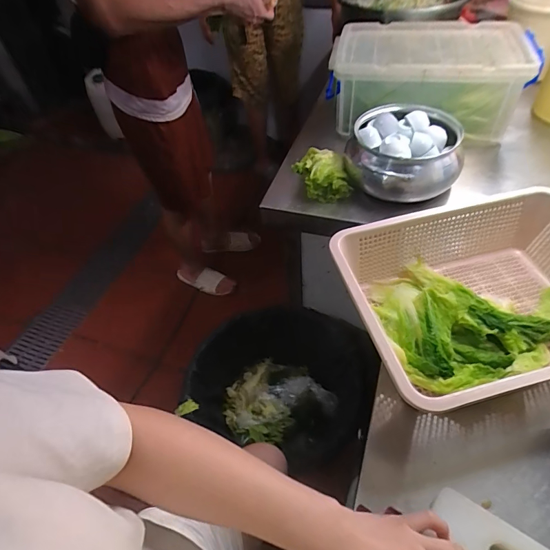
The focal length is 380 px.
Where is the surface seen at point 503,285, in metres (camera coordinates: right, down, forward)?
(0.324, 0.015, 0.545)

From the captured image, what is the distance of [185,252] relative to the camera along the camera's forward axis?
1674mm

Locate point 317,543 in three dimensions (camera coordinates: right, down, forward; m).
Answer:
(0.035, 0.220, 0.315)

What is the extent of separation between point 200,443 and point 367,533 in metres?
0.162

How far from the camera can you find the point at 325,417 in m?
1.002

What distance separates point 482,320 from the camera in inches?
18.58

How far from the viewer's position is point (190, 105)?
3.650 ft

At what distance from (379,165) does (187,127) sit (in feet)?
2.178

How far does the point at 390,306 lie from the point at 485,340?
4.69 inches

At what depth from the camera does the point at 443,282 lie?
0.517 metres

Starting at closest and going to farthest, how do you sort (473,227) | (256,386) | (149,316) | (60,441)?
(60,441) < (473,227) < (256,386) < (149,316)

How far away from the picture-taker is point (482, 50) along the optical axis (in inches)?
31.55

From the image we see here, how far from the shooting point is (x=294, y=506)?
319 mm

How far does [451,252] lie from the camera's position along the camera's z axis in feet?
1.875

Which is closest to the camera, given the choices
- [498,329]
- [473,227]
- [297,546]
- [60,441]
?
[60,441]

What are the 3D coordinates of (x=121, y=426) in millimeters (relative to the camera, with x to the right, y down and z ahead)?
(-118, 116, 295)

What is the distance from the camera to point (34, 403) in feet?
0.806

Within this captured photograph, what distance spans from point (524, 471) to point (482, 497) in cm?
5.5

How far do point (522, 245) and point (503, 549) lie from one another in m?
0.412

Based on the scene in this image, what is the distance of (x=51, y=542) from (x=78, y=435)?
104 mm

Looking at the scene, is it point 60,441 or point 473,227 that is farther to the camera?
point 473,227

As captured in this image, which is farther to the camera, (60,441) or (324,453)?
(324,453)

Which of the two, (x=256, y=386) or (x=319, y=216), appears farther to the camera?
(x=256, y=386)
